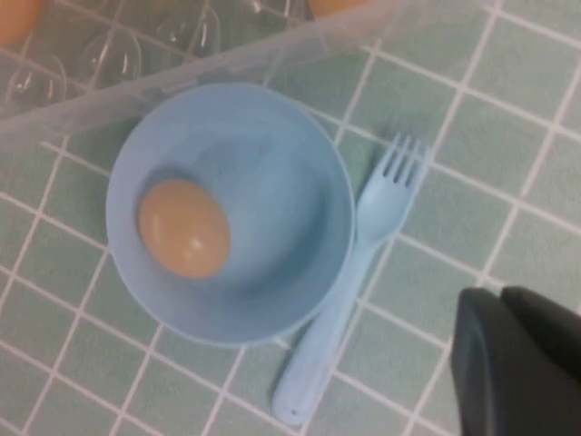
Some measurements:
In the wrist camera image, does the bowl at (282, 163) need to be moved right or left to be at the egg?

left

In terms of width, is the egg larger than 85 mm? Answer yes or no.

no

